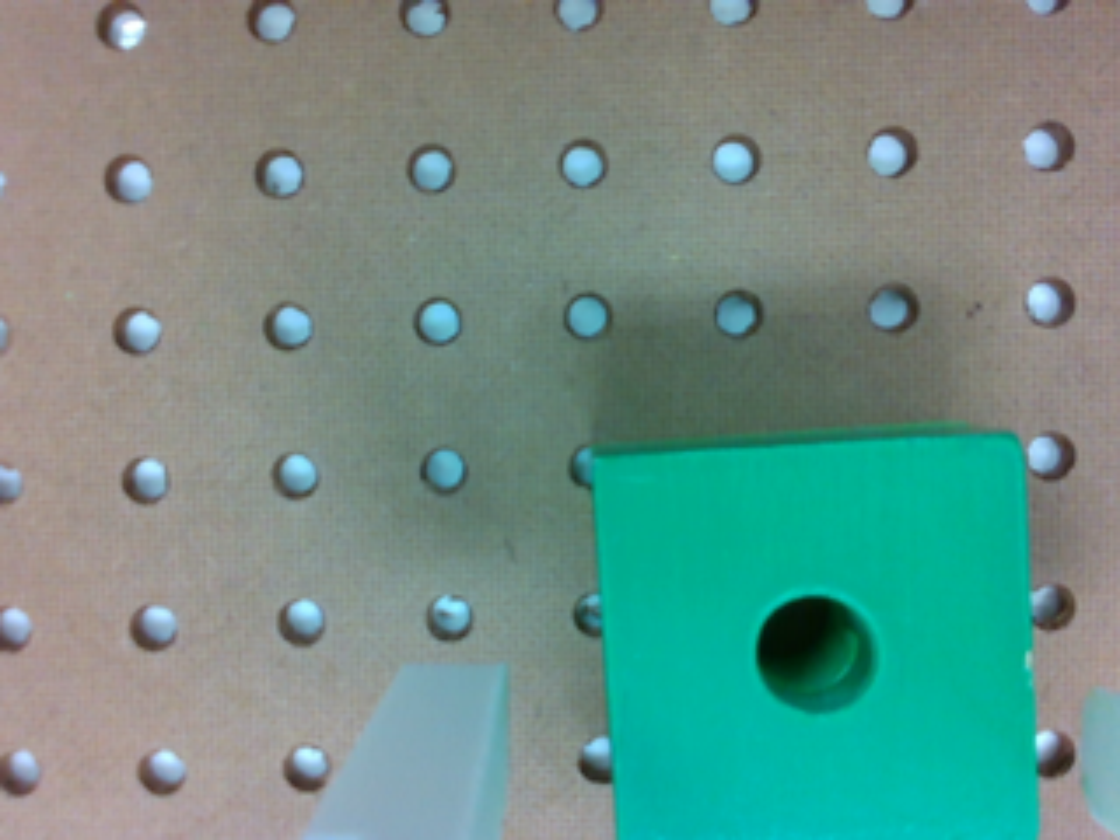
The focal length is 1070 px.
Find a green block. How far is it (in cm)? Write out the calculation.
Pixel: (817, 593)
Edge pixels: (608, 647), (1031, 631)
Size in the image = √((1031 - 608)² + (647 - 631)²) = 423 px
Real size ≈ 5.9 cm
Depth = focal length · real size / size in the image = 1070 · 5.9 / 423 = 14.9 cm
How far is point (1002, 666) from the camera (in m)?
0.151
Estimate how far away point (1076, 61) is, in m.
0.174
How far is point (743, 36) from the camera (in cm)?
17.5
